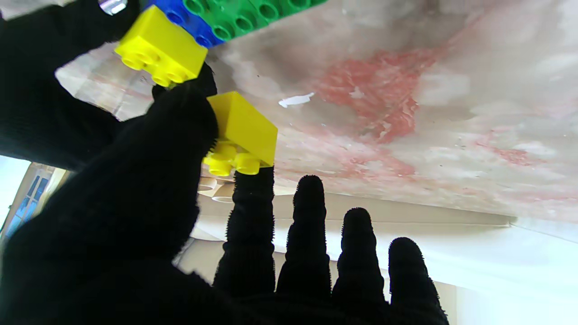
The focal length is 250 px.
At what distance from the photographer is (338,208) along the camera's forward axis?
1.680ft

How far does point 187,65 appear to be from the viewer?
134 mm

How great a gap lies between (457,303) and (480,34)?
1.306 feet

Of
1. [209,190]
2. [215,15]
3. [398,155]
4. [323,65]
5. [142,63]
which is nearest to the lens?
[215,15]

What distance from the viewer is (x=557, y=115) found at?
0.490ft

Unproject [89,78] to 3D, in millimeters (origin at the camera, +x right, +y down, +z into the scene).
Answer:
(-222, -96, 267)

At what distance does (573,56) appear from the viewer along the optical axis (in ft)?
0.363

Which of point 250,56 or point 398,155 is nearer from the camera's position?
point 250,56

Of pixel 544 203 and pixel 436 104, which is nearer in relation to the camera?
pixel 436 104

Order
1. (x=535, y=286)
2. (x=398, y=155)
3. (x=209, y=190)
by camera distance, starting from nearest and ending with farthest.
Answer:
(x=398, y=155) → (x=535, y=286) → (x=209, y=190)

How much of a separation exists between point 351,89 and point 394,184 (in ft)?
0.776

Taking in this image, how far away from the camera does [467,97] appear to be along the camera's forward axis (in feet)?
0.510

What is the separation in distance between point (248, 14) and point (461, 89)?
0.430 ft

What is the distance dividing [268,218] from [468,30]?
0.131 meters

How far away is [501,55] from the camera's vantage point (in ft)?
0.395

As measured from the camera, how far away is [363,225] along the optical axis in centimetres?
14.9

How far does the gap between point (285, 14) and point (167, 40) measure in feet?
0.212

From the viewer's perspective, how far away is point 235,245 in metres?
0.118

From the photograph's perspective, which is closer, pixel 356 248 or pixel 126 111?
pixel 356 248

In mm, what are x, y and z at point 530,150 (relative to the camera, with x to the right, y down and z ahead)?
(190, -12, 194)

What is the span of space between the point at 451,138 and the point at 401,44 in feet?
0.378

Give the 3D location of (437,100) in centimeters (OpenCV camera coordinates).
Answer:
(9.7, -4.4, 16.4)

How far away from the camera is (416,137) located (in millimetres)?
218
